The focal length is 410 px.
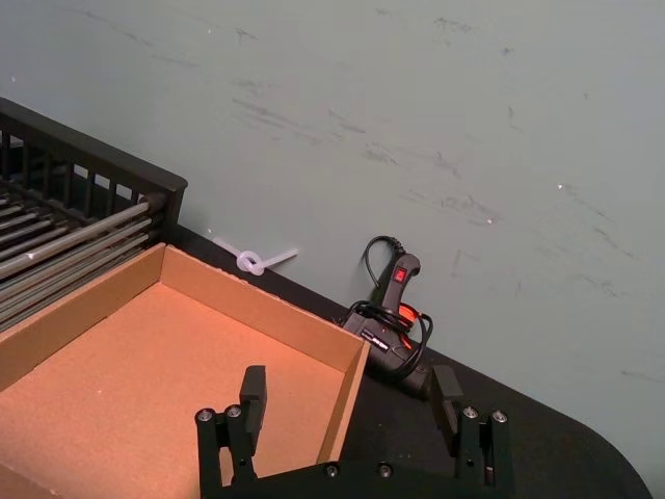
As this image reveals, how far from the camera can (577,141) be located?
0.327 meters

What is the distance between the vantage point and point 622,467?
378mm

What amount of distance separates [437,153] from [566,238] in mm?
134

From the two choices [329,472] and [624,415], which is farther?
[624,415]

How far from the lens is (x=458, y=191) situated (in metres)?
0.369

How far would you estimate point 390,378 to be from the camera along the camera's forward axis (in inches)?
13.95

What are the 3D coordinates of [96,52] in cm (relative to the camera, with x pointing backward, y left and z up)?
(-43.2, 25.5, 21.7)

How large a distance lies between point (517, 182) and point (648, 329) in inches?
6.95

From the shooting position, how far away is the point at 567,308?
0.375m

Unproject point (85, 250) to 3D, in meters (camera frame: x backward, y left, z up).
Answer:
(-0.282, 0.173, 0.004)

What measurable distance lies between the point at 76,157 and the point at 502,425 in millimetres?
385

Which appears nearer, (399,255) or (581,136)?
(581,136)

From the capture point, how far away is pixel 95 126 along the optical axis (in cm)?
46.6

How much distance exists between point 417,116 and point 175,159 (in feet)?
0.871

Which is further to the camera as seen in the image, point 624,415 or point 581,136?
point 624,415

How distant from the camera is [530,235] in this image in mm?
363

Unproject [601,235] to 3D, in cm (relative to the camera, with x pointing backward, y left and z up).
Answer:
(-34.5, -22.6, 1.7)

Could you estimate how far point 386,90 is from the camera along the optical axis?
1.174 feet

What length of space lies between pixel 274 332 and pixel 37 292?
177 mm

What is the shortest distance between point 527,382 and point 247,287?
11.67 inches

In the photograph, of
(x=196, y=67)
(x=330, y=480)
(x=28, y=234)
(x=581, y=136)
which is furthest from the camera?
(x=196, y=67)

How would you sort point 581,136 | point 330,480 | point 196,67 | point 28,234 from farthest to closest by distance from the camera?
point 196,67, point 28,234, point 581,136, point 330,480

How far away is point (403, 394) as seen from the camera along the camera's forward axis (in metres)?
0.361
